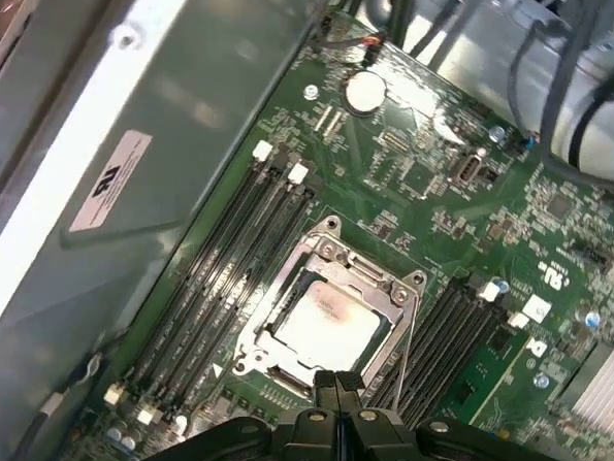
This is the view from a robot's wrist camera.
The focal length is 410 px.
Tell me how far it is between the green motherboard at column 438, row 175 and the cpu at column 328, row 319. 97 mm.
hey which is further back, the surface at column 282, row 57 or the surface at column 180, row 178 The surface at column 282, row 57.
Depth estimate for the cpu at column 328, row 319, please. 219 mm.
